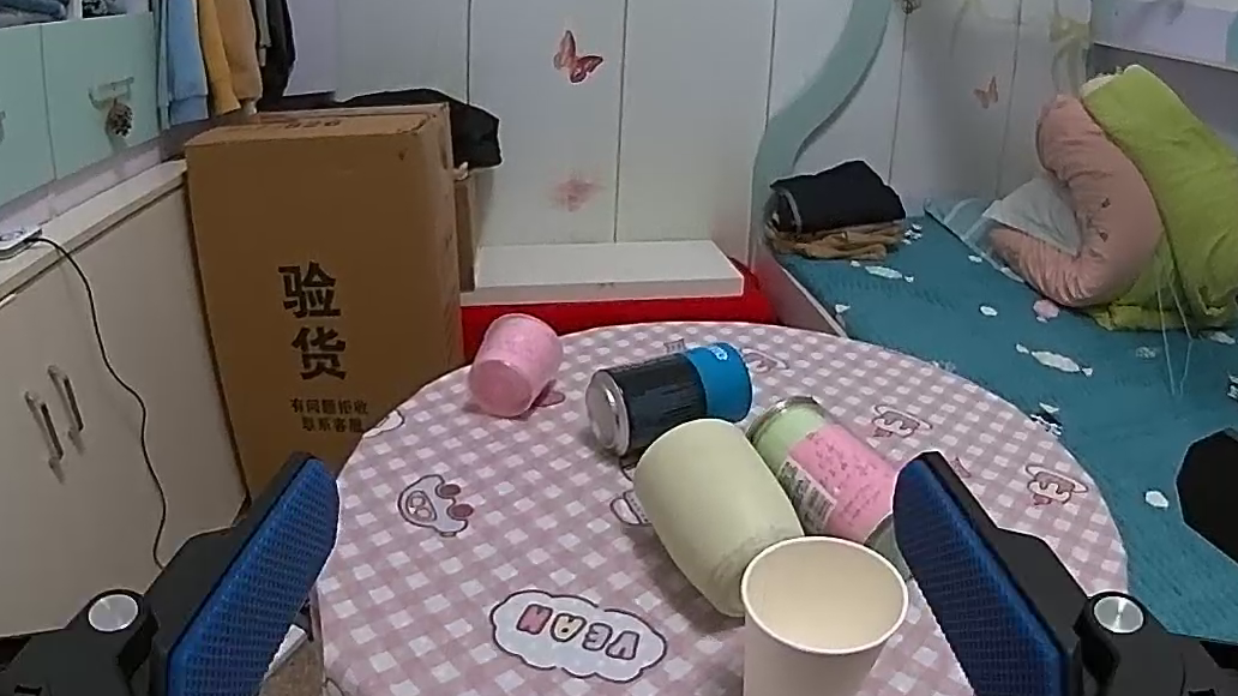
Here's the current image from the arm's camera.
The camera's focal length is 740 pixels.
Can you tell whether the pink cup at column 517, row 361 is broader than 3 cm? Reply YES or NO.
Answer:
YES
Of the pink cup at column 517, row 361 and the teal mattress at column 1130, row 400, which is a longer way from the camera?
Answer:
The teal mattress
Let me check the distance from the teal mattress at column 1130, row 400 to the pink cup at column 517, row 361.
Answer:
~116.0 cm
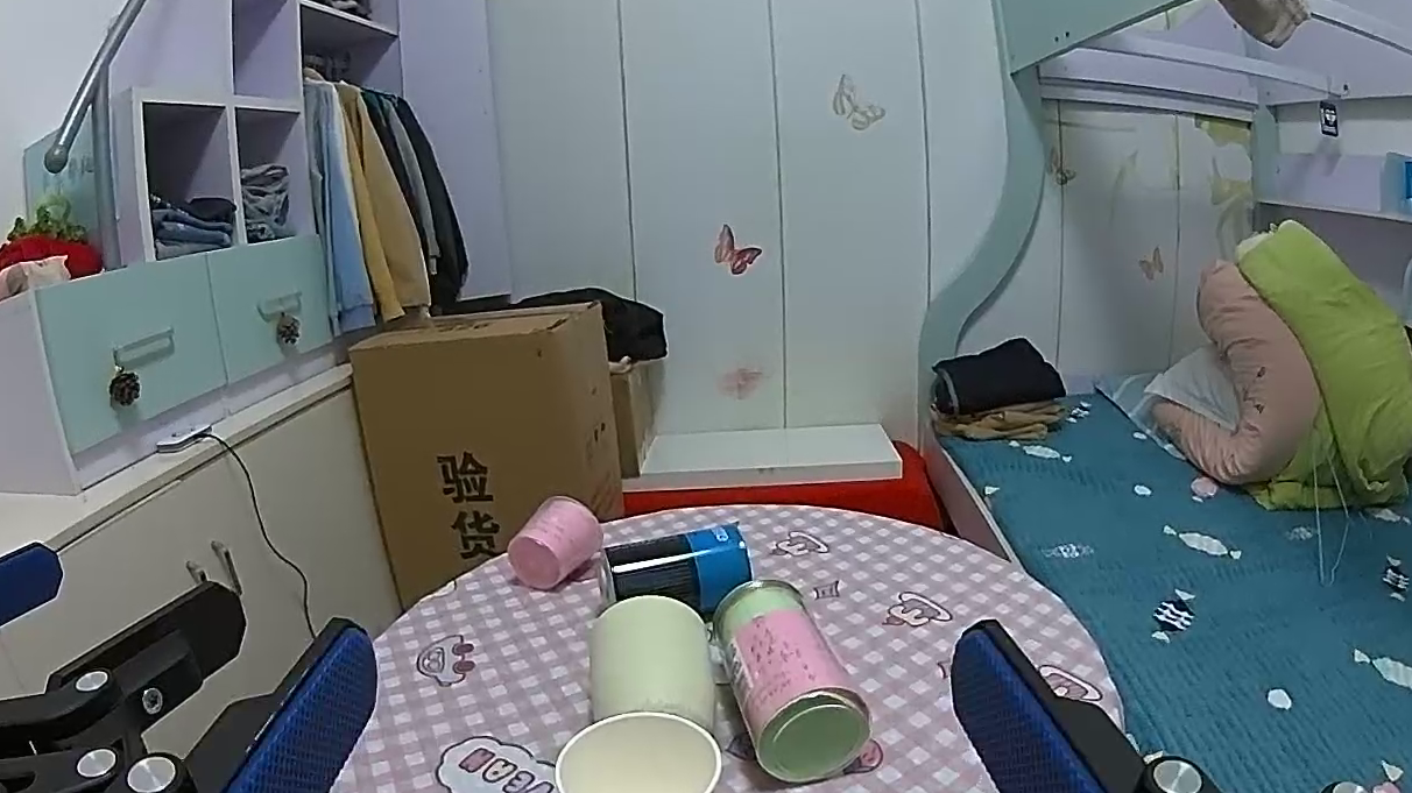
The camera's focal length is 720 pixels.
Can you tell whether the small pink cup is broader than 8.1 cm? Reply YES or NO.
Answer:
NO
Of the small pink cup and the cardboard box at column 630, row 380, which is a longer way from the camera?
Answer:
The cardboard box
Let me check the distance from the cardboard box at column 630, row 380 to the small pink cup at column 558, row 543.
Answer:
~110.6 cm
